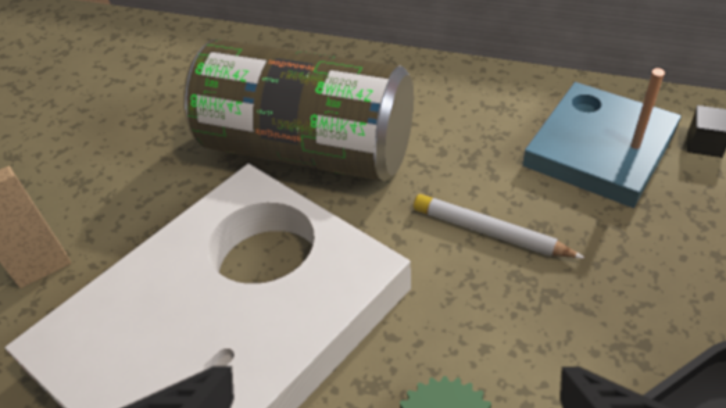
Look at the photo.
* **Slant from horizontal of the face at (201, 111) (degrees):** 67
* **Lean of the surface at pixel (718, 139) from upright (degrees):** 0
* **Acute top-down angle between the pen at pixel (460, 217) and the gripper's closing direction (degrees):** 26
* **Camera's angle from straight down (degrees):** 44
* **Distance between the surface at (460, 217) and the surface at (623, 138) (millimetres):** 116
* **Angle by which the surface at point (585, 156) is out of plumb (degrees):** 90
